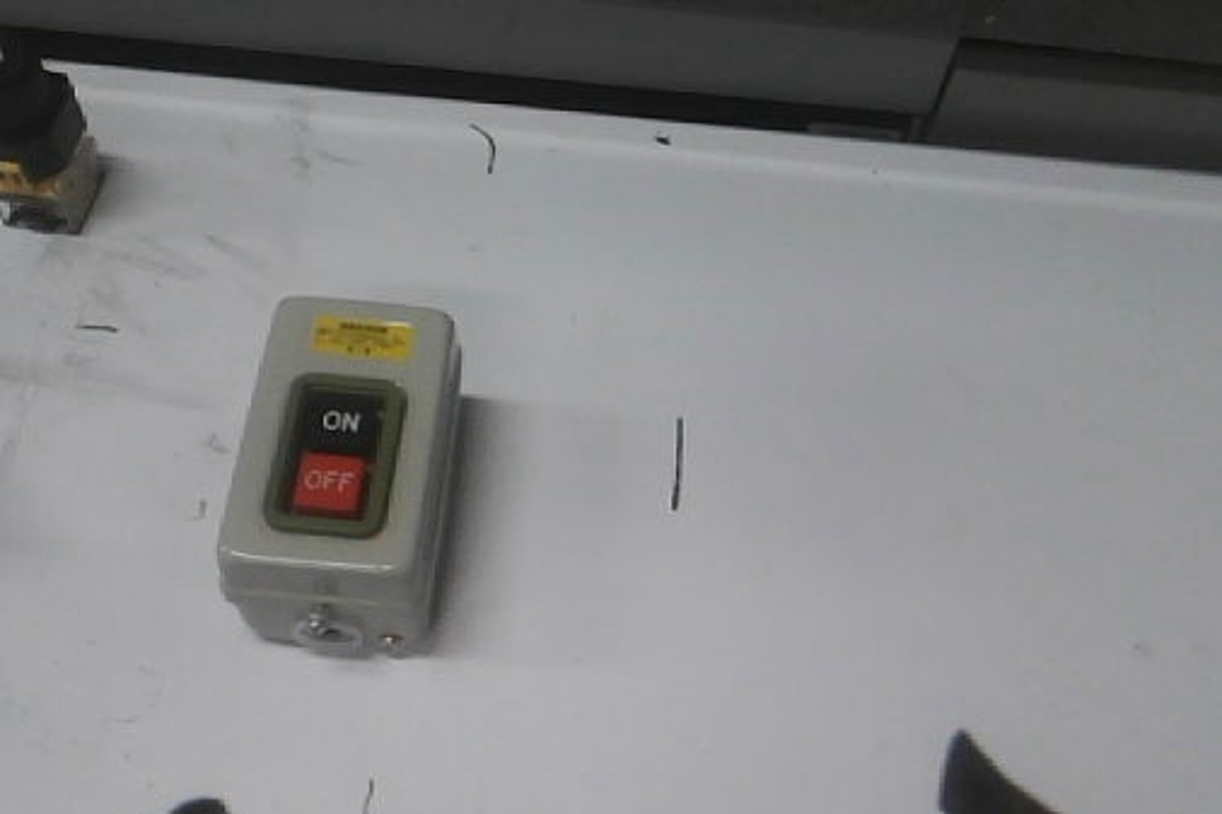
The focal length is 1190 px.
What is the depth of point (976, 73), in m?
0.460
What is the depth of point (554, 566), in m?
0.380
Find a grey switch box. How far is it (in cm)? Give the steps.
Position in the image: (341, 481)
Edges: (315, 648), (364, 302)
Span in the image = √((364 - 315)² + (648 - 302)²) = 349 px
Physical span ≈ 10.6 cm
Distance from the camera = focal length · physical span / span in the image = 1190 · 10.6 / 349 = 36.1 cm
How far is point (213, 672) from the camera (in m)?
0.356
